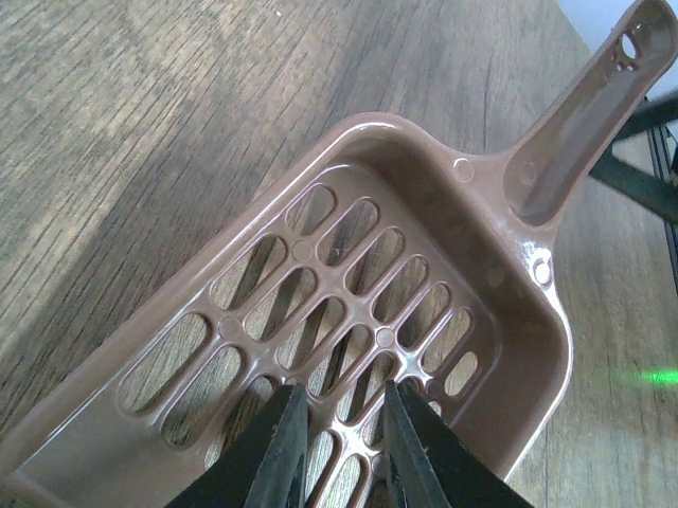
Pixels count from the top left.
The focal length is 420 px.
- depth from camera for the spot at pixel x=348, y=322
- 107 millimetres.
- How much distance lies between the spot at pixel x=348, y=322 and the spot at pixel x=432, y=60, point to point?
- 140 millimetres.
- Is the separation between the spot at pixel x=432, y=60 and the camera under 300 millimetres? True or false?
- True.
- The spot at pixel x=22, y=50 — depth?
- 85 millimetres.
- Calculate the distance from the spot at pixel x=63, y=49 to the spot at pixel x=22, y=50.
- 7 millimetres.
